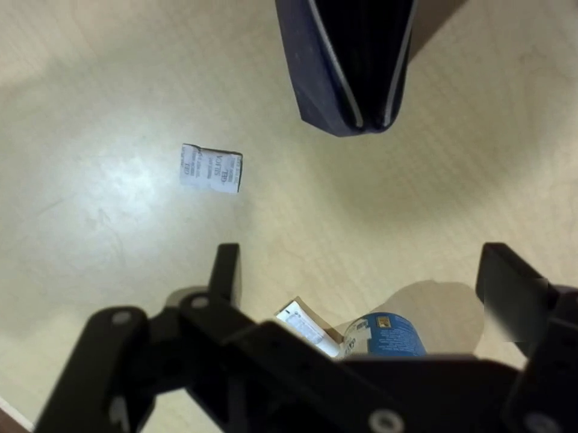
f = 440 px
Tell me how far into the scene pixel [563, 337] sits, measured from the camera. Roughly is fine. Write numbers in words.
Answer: ten centimetres
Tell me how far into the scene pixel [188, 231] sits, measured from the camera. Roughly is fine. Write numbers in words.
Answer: thirty-nine centimetres
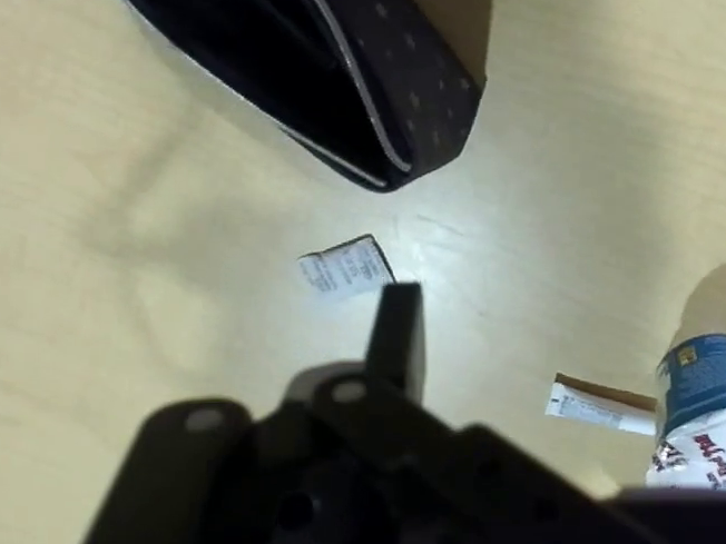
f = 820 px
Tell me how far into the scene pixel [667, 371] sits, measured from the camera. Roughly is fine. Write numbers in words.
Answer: forty-six centimetres
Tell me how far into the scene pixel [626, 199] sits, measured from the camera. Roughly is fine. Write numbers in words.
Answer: forty-three centimetres
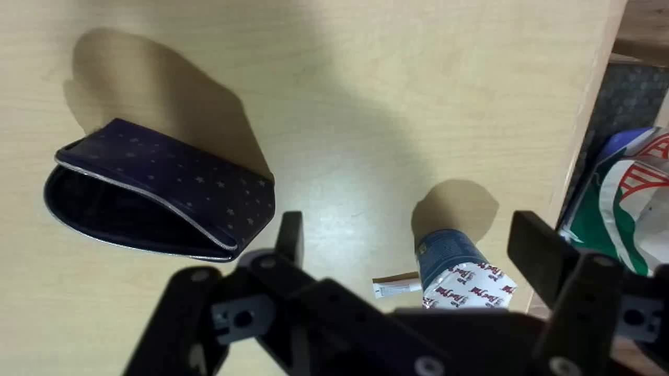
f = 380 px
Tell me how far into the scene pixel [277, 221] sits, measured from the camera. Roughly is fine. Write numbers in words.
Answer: forty-five centimetres
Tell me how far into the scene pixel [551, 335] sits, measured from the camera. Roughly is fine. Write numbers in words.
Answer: eight centimetres
